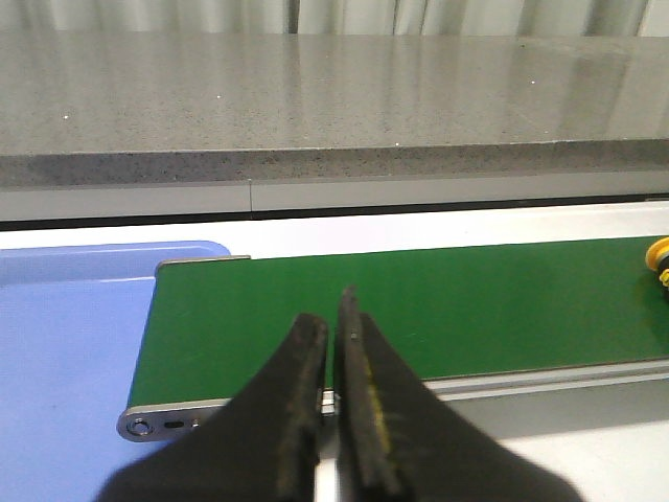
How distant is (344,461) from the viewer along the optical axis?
8.9cm

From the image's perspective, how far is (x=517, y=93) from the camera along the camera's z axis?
800mm

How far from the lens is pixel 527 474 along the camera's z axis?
0.203 ft

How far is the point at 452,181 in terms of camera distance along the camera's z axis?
2.111 ft

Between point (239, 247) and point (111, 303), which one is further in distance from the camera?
point (239, 247)

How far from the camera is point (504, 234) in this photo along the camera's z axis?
62.4 cm

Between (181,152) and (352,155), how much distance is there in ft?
0.638

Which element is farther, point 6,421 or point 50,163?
point 50,163

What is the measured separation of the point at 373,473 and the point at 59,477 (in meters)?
0.361

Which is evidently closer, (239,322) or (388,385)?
(388,385)

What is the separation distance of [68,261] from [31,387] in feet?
0.473

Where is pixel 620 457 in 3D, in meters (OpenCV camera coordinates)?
(0.206, 0.166, 0.373)

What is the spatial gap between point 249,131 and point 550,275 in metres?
0.384

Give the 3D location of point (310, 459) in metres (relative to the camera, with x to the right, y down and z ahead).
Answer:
(-0.004, 0.036, 0.079)

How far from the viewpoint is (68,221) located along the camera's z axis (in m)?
0.602

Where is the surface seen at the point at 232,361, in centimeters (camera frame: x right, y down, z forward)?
(-7.0, 9.1, 35.1)

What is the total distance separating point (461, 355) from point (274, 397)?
0.304 meters

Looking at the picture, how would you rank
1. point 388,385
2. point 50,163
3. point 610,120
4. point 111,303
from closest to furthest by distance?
point 388,385
point 111,303
point 50,163
point 610,120

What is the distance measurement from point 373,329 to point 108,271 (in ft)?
1.574

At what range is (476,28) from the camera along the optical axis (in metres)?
1.145

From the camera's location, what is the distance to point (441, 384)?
0.341m

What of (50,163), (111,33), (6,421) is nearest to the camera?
(6,421)

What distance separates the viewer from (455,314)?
1.299ft
